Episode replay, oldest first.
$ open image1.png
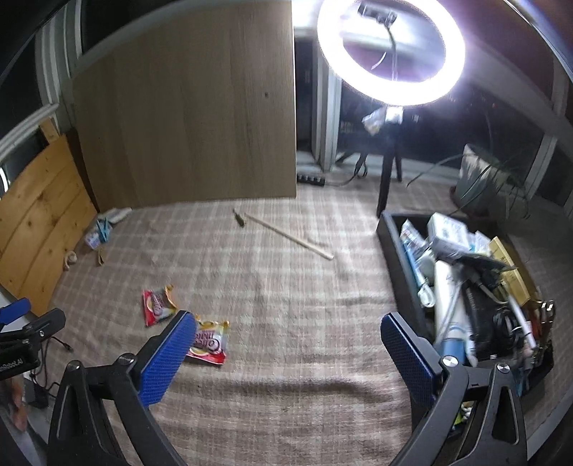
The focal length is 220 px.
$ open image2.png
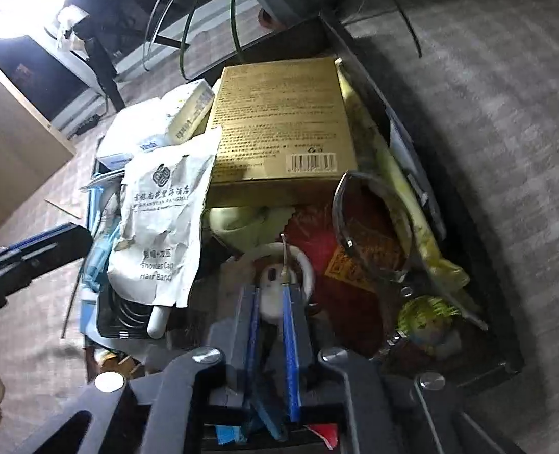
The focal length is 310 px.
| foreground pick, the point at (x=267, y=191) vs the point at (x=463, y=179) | point at (x=267, y=191) |
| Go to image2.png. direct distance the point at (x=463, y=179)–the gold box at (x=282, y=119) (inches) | 5 |
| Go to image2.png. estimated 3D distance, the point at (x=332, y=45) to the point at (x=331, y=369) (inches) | 12 |
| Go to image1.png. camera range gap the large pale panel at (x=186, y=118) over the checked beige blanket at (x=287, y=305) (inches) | 3 |
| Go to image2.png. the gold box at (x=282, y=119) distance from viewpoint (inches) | 7 |
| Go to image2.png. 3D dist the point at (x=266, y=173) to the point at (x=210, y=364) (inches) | 4 |
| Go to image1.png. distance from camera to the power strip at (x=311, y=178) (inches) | 19 |
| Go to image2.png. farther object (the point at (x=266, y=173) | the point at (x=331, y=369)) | point at (x=266, y=173) |
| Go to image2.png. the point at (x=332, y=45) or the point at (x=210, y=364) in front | point at (x=210, y=364) |
